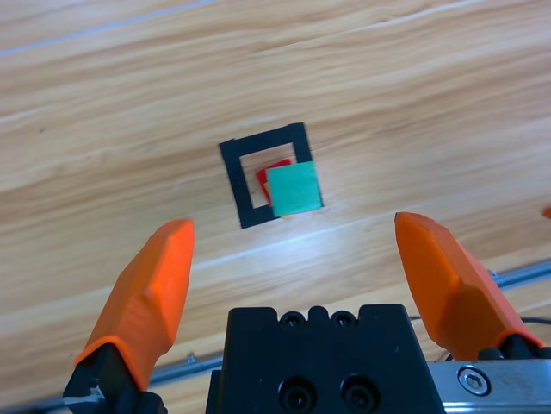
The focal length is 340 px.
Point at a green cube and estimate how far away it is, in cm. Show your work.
Position in the image: (295, 193)
Edges: (270, 193), (318, 184)
Size in the image = √((318 - 270)² + (193 - 184)²) = 49 px
Real size ≈ 4.6 cm
Distance = focal length · real size / size in the image = 340 · 4.6 / 49 = 31.9 cm
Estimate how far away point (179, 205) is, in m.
0.397
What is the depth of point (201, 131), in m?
0.389
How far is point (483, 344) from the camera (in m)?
0.090
